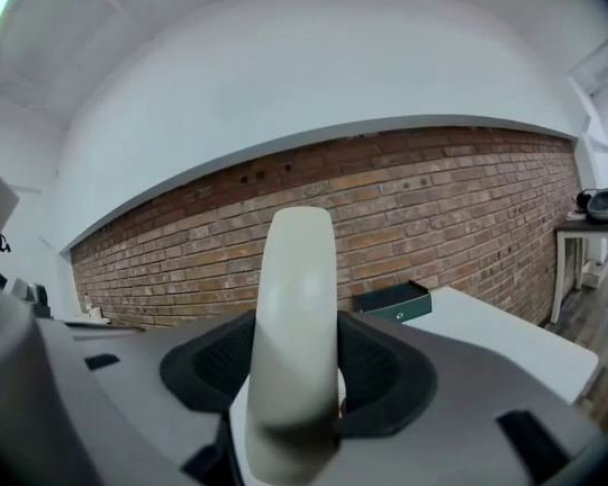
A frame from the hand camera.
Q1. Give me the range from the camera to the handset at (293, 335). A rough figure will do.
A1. The handset at (293, 335) sits about 3 inches away.

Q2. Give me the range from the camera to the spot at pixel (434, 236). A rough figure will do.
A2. The spot at pixel (434, 236) sits about 24 inches away.

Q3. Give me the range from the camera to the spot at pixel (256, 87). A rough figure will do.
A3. The spot at pixel (256, 87) sits about 19 inches away.

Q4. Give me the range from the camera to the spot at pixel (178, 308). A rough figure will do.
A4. The spot at pixel (178, 308) sits about 28 inches away.

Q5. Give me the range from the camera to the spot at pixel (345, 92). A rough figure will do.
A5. The spot at pixel (345, 92) sits about 18 inches away.

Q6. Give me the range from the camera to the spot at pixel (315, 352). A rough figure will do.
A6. The spot at pixel (315, 352) sits about 3 inches away.

